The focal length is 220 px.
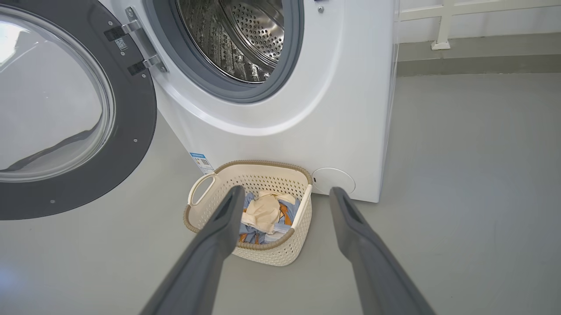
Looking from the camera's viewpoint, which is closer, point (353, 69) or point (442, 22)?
point (353, 69)

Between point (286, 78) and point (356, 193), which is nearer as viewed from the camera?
point (286, 78)

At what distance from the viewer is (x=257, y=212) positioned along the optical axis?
0.478m

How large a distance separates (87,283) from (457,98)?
126.7 cm

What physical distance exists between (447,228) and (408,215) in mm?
73

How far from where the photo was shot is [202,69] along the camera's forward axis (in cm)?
48.5

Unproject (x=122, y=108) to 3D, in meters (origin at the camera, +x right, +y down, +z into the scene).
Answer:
(-0.323, -0.100, 0.436)

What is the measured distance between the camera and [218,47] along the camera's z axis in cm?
54.0

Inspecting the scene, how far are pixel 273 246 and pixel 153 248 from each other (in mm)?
417

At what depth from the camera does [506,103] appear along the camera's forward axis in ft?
2.160

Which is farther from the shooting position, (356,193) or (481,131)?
(481,131)

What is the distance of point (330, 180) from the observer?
1.638 feet

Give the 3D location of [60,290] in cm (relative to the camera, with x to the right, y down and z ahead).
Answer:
(-60.1, 36.4, 55.4)

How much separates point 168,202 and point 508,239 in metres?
0.863

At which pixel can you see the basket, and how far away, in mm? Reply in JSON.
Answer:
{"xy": [263, 164], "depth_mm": 542}

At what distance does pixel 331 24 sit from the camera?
0.297m

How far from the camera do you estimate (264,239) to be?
46.7 centimetres

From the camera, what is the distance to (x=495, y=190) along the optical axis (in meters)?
0.463
